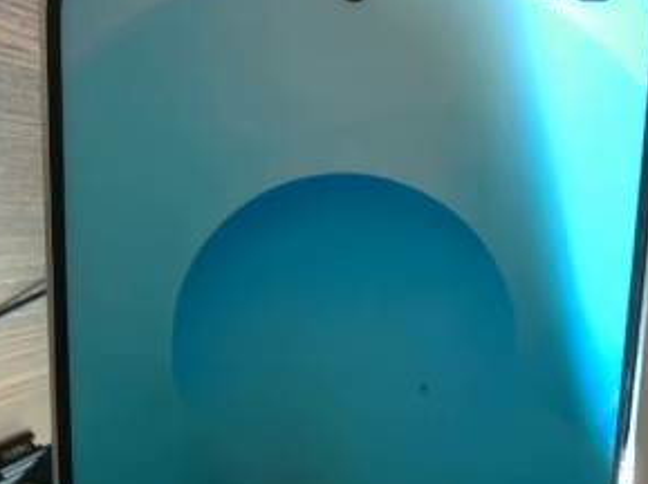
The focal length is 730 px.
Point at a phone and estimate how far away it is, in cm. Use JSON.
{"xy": [357, 108], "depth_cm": 8.2}
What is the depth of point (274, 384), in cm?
8.7
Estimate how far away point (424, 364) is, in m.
0.087
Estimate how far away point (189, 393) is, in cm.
8.6
